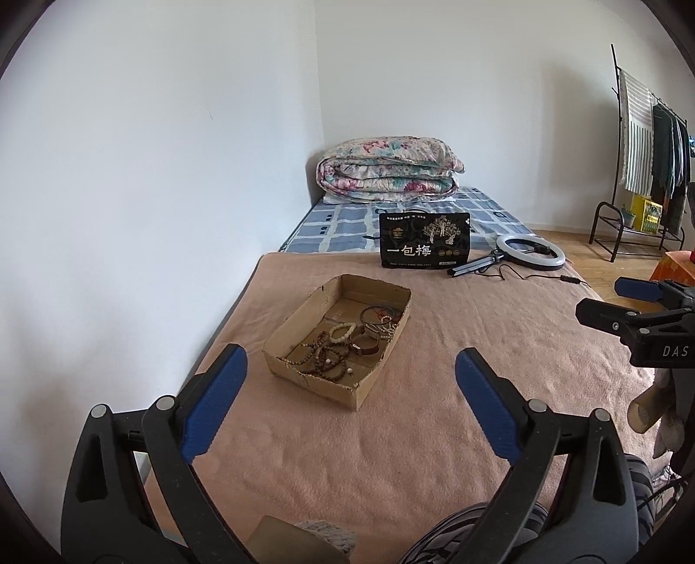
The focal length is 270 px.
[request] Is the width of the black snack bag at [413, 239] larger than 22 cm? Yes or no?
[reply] No
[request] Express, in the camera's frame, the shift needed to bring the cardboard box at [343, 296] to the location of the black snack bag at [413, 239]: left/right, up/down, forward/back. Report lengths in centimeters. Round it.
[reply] 18 cm to the right / 14 cm up / 7 cm forward
